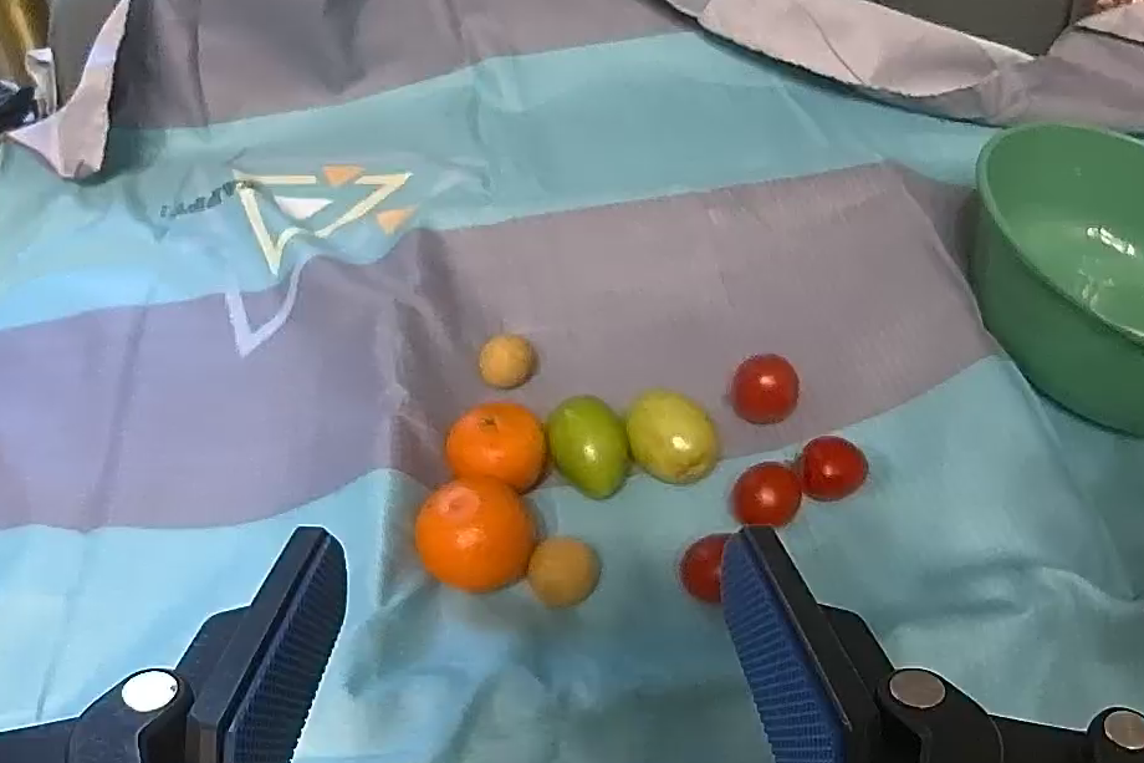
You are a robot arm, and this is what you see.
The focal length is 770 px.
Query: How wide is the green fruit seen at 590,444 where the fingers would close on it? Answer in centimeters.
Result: 4.2 cm
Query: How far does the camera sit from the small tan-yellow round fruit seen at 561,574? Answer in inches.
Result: 11.0 in
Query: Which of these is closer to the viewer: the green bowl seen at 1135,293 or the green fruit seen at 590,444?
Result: the green fruit
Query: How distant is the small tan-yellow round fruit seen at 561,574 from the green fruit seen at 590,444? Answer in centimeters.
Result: 5.8 cm
